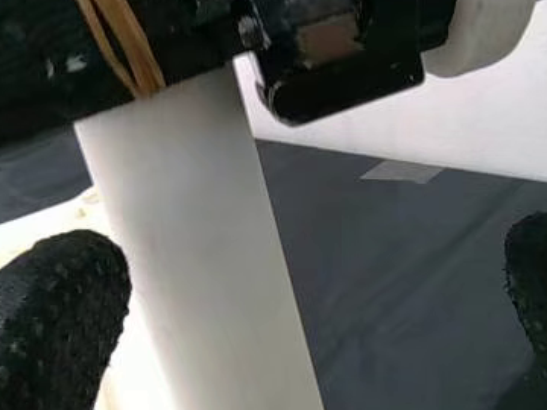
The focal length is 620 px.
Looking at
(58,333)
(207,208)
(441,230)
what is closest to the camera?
(58,333)

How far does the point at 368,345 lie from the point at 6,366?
0.255m

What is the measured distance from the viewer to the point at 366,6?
0.266ft

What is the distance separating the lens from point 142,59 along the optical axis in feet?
0.265

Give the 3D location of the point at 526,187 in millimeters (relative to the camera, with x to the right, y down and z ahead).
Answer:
(171, -12, 414)

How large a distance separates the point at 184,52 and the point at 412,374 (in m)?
0.229

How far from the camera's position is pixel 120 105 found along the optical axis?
0.094 m

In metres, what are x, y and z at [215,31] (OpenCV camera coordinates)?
(-0.008, -0.023, 0.081)

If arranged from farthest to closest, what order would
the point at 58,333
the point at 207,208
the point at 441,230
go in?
1. the point at 441,230
2. the point at 207,208
3. the point at 58,333

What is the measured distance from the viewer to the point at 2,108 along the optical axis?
7.9 centimetres

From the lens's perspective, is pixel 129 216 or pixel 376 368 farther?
pixel 376 368

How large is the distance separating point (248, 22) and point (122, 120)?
2.8cm

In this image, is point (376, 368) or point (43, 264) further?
point (376, 368)

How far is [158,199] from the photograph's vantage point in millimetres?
105

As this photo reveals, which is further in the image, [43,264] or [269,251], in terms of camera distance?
[269,251]

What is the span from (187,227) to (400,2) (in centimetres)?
5.1

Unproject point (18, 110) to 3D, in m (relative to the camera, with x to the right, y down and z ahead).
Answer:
(-0.034, -0.013, 0.080)

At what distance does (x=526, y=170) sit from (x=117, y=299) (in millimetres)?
384

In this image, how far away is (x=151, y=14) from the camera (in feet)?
0.254

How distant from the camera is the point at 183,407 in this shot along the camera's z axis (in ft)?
0.415

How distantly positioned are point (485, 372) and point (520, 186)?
19.0 cm

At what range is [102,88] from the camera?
83mm

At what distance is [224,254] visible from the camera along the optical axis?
11.2 cm
